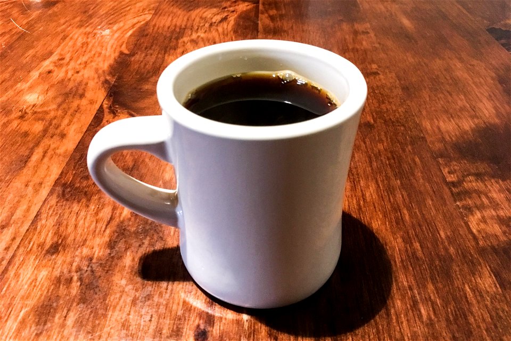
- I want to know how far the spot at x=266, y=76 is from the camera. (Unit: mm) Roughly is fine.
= 296
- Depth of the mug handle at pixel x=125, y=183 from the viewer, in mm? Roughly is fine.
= 274
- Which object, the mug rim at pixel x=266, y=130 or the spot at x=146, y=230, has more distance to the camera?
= spot at x=146, y=230
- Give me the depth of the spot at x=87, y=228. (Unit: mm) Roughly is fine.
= 315
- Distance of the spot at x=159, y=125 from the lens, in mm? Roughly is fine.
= 252
